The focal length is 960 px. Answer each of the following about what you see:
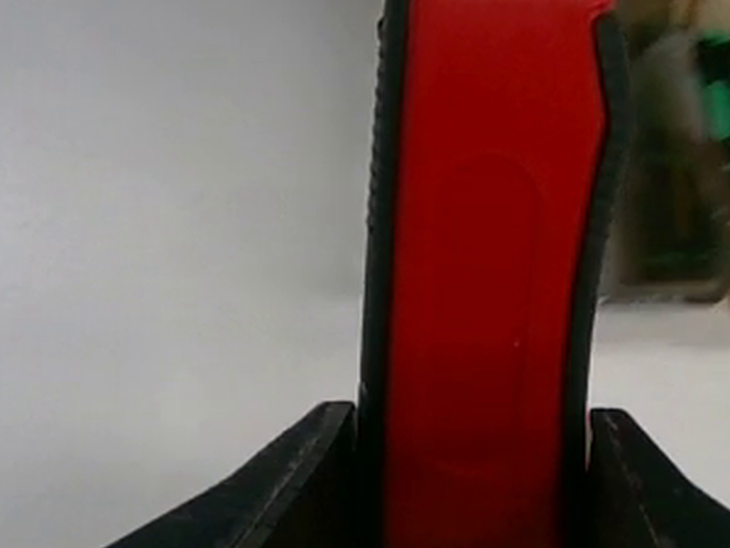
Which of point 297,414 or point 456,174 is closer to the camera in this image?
point 456,174

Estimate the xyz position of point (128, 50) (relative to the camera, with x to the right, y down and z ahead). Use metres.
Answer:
(-0.065, -0.063, 0.283)

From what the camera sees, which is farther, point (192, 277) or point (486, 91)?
point (192, 277)

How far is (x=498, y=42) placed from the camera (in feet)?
0.363

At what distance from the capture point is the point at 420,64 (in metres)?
0.112

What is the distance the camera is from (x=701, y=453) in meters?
0.340

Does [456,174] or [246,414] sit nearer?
[456,174]

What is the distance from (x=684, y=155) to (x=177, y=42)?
15.4 cm

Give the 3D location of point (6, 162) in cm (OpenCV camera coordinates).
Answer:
(-9.4, -2.9, 27.1)

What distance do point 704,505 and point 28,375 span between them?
8.38 inches

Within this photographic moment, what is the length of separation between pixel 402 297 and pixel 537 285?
17 mm

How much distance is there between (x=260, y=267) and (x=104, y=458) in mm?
69

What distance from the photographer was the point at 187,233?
0.935 feet

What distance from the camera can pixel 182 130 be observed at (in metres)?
0.286

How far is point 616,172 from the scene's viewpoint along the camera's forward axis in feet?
0.377

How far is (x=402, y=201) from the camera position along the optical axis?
0.116 m

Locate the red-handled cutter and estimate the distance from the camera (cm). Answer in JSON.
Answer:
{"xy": [483, 353], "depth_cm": 11.9}

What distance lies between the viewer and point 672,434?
335mm
